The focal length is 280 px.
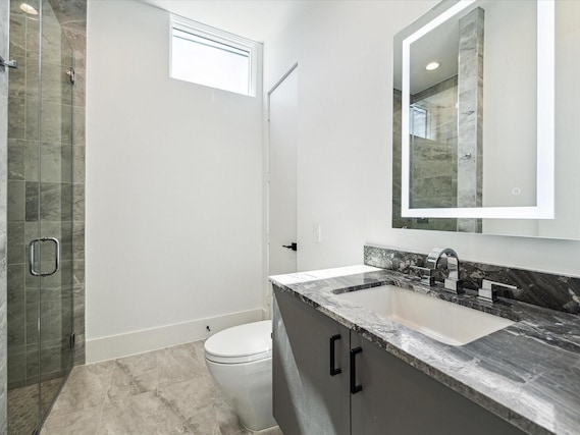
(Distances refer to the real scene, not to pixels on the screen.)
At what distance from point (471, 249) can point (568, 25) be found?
740 mm

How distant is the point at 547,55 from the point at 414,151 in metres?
0.52

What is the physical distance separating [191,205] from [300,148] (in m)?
1.13

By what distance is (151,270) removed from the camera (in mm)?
2383

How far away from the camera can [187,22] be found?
98.7 inches

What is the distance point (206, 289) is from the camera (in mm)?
2619

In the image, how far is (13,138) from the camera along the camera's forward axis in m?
1.24

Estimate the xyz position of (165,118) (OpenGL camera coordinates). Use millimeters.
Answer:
(-1091, 866, -2425)

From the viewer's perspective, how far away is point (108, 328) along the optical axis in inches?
87.6

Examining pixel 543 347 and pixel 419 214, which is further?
pixel 419 214

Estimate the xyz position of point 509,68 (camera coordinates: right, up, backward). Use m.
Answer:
(0.76, 0.51, -0.97)

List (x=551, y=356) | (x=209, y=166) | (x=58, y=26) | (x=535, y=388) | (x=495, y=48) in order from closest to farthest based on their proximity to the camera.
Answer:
(x=535, y=388) < (x=551, y=356) < (x=495, y=48) < (x=58, y=26) < (x=209, y=166)

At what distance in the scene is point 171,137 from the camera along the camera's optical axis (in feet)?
8.03

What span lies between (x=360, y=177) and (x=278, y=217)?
44.4 inches

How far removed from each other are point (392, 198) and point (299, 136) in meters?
1.09

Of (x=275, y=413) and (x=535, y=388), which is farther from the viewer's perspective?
(x=275, y=413)

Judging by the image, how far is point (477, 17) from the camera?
107cm

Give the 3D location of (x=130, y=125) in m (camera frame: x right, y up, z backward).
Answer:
(-1.32, 0.76, -2.29)

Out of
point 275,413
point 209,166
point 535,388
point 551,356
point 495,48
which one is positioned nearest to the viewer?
point 535,388

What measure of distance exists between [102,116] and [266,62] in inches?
62.2

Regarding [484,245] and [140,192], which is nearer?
[484,245]

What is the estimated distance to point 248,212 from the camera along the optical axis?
2836 millimetres

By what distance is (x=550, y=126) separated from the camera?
856 mm
